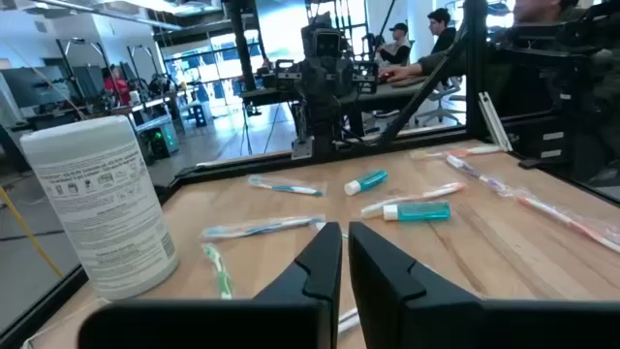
How much farther than the surface at (260, 273) is the surface at (488, 62) from the camera? 281 millimetres.
Tell me the distance from the viewpoint to the surface at (478, 198). 472 millimetres.
Looking at this photo, is the surface at (155, 133) farther from the camera than the surface at (94, 162)? (yes/no) Yes.
Compute the depth of the surface at (27, 314) in camera coordinates. 363 millimetres.
Depth of the surface at (226, 148) from the viewer? 3945 millimetres.
